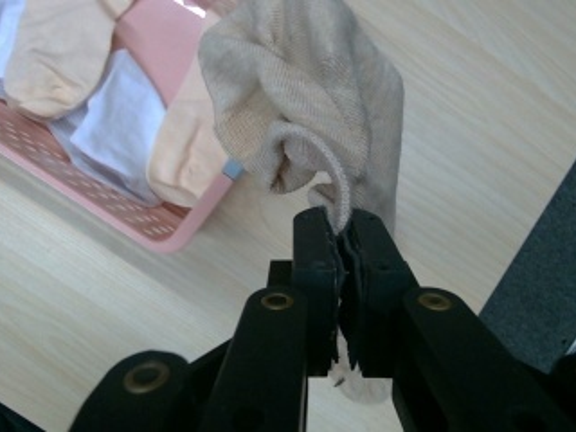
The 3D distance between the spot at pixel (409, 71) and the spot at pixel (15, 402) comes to 43.4 cm.
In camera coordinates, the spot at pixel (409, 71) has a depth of 33.9 cm.
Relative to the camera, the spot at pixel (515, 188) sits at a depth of 33.9 cm.
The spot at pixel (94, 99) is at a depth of 30.1 cm.
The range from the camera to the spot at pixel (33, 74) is 30.6 cm.
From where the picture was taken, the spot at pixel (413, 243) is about 33.6 cm away.
